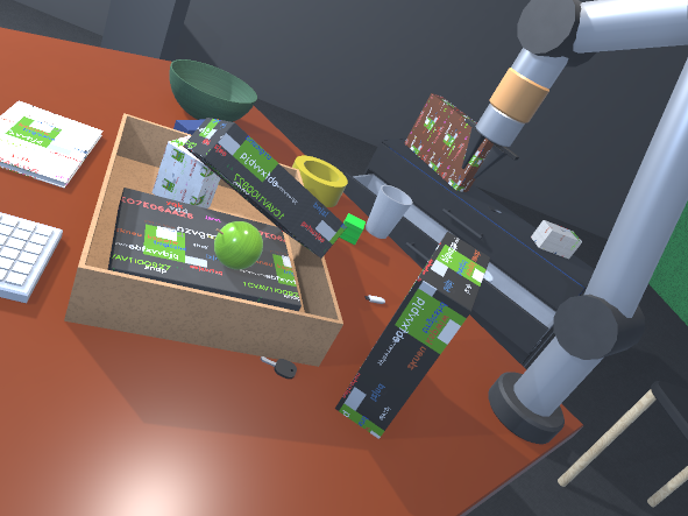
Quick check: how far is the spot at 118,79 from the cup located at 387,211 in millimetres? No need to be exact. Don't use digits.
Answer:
six hundred twenty-six millimetres
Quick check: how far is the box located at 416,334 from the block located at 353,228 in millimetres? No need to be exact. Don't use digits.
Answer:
four hundred thirty-eight millimetres
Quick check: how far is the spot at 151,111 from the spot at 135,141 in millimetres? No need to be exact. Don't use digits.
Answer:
two hundred thirty-four millimetres
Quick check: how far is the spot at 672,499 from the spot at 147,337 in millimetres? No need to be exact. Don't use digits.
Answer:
two thousand sixty-seven millimetres
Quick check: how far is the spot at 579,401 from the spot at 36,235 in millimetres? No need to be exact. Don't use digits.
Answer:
two thousand one hundred thirty millimetres
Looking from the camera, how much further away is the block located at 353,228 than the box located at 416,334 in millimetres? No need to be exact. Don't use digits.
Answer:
four hundred thirteen millimetres
